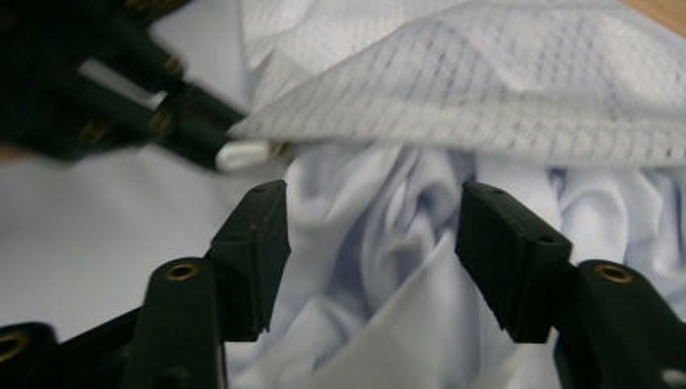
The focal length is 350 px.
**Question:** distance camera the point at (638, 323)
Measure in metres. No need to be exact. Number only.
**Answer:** 0.06

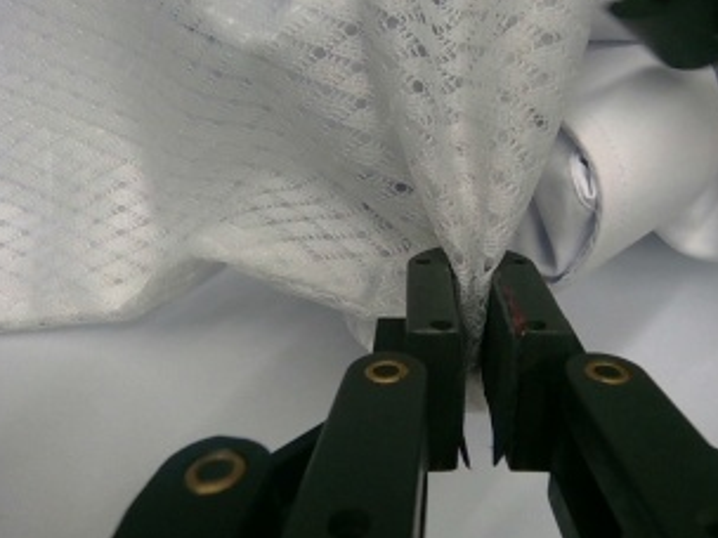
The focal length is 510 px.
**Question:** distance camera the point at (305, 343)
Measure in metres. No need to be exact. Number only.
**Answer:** 0.15

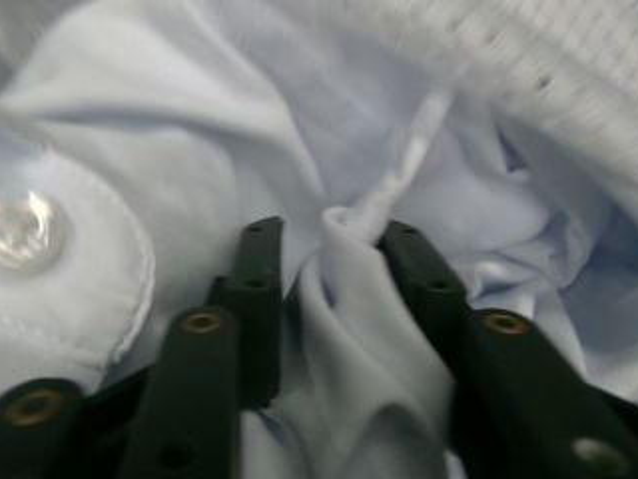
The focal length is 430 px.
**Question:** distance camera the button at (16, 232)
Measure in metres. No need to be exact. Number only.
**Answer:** 0.09

